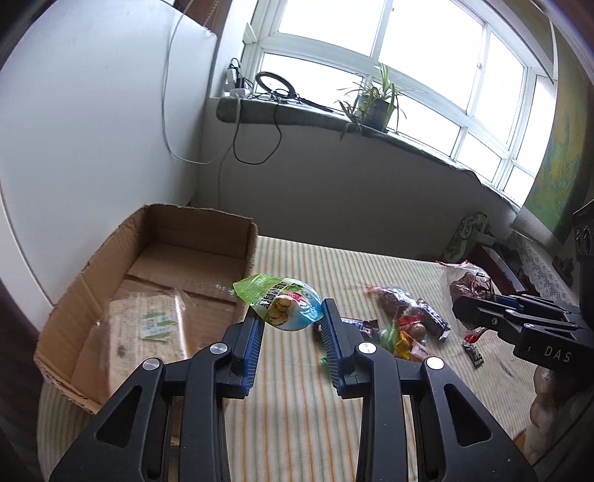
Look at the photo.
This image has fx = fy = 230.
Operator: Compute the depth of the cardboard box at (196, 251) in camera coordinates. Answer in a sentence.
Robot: Measured from the camera, the cardboard box at (196, 251) is 30.2 cm away.
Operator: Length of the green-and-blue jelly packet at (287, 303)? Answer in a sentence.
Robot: The length of the green-and-blue jelly packet at (287, 303) is about 4.3 cm.
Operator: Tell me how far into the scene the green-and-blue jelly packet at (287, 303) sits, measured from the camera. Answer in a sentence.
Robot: Relative to the camera, the green-and-blue jelly packet at (287, 303) sits at a depth of 10.7 cm.
